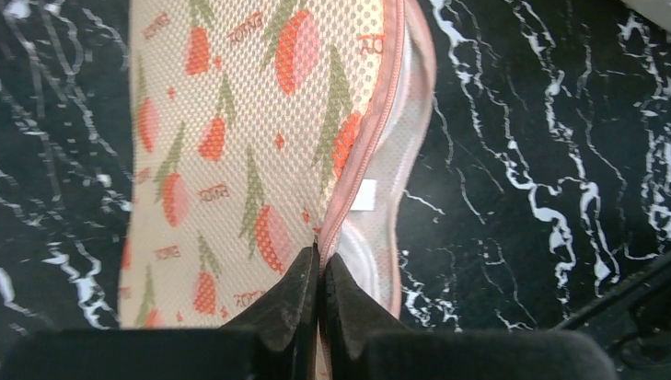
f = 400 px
Between the point at 316,200 and the point at 616,265, the lens is nearest to the point at 316,200.
The camera depth at the point at 653,26 is 33.7 centimeters.
The distance separating the point at 100,53 and the point at 573,201 is roughly 37.8 centimeters.
